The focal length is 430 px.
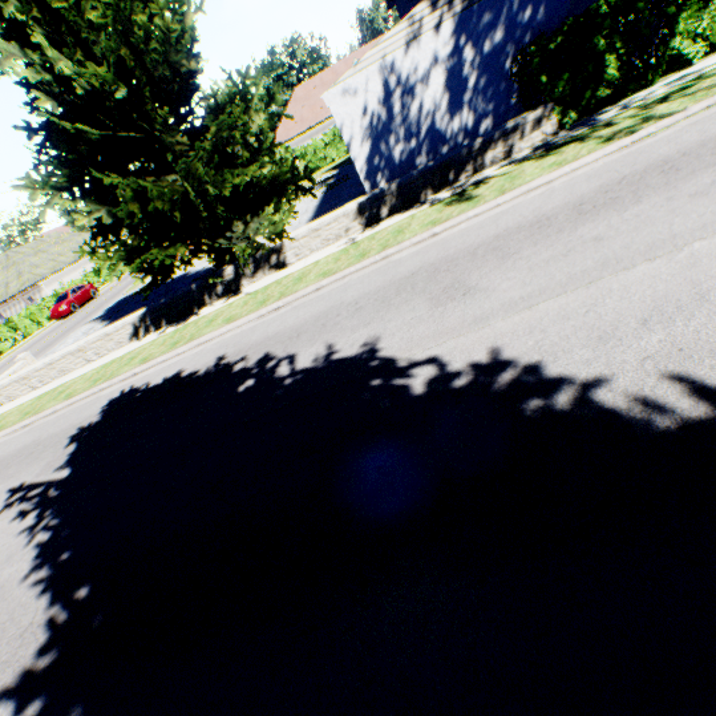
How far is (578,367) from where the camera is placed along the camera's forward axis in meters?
3.87

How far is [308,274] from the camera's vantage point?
1067cm

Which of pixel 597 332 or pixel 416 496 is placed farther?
pixel 597 332

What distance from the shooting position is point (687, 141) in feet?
22.9

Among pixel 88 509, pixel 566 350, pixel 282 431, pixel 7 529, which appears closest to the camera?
pixel 566 350

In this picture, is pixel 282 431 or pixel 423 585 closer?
pixel 423 585

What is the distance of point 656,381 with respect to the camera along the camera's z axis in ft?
11.0

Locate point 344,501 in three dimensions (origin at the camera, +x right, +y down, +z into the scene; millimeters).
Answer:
(-116, 1328, 3837)

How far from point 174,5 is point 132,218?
4980 millimetres

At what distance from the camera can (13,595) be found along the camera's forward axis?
506 centimetres

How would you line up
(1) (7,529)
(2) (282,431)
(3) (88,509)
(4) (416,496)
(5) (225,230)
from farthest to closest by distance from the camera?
1. (5) (225,230)
2. (1) (7,529)
3. (3) (88,509)
4. (2) (282,431)
5. (4) (416,496)

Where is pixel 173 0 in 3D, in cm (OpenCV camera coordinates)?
(-415, -802, 1011)

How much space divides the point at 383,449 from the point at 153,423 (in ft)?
17.0

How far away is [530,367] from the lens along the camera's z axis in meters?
4.18

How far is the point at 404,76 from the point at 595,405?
13.1 meters

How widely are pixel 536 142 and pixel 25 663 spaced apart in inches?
517

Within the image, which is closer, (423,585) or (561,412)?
(423,585)

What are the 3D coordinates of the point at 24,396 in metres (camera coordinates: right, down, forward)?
(-11.48, 1.39, 14.84)

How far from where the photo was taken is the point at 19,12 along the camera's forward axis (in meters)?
8.80

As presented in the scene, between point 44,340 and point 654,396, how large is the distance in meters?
33.8

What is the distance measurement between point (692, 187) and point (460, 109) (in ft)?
31.8

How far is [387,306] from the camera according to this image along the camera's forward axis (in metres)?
7.08

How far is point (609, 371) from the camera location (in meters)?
3.66
